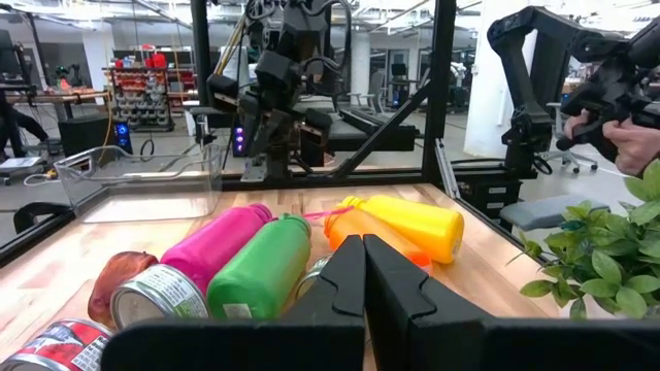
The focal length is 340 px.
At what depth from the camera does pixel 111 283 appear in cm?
32.8

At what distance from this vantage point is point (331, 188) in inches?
30.35

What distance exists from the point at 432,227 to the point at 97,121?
4101 mm

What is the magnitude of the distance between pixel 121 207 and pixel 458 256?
56.7cm

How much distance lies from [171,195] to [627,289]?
625mm

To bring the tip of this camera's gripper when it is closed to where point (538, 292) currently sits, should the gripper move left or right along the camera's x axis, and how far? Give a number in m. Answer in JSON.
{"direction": "right", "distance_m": 0.202}

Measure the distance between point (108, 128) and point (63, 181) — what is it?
3.597 m

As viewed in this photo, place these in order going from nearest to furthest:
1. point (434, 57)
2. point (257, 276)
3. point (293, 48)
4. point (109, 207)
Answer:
point (257, 276) < point (293, 48) < point (109, 207) < point (434, 57)

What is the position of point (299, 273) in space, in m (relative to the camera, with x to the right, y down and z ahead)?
(-0.038, 0.097, 0.383)

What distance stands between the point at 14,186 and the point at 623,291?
170.64 inches

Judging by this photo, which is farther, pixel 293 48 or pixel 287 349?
pixel 293 48

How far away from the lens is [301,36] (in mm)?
466

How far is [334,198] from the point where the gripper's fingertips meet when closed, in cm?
59.4

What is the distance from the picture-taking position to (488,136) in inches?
142.70

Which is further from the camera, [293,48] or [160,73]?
[160,73]

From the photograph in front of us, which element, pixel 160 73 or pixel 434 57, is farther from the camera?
pixel 160 73

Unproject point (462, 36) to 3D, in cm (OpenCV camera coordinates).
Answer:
(170.3, -200.2, 435.9)

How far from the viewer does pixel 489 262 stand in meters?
0.462

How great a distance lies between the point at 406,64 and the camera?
4171mm

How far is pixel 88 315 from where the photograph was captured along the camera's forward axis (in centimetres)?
35.5

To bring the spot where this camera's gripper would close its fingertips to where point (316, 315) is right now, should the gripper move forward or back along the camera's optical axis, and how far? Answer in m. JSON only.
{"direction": "back", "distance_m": 0.052}

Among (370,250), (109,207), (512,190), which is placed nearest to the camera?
(370,250)

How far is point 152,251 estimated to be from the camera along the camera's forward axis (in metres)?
0.486

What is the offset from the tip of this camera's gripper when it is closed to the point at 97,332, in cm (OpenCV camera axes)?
(-16.8, 7.7, 11.2)

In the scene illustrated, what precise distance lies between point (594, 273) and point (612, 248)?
27 millimetres

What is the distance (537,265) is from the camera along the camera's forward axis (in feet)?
1.486

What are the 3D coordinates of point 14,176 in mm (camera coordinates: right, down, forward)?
(-3107, -117, 3230)
